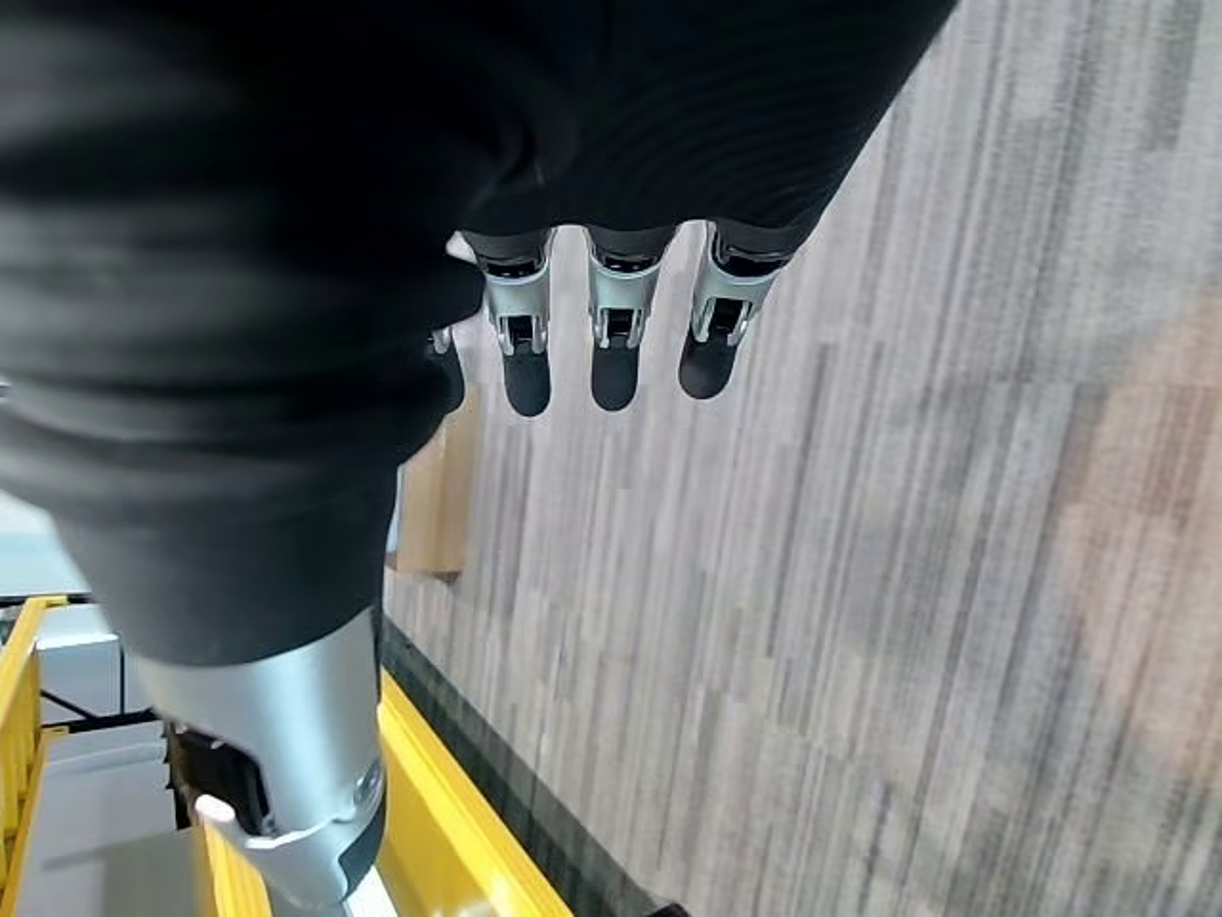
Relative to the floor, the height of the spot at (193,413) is 57.7 centimetres.
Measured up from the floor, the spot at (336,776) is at 55.8 centimetres.
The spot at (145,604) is 57.9 centimetres above the floor.
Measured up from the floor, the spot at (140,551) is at 58.0 centimetres.
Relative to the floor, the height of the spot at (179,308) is 57.8 centimetres.
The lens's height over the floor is 58.6 centimetres.
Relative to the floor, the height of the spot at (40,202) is 58.6 centimetres.
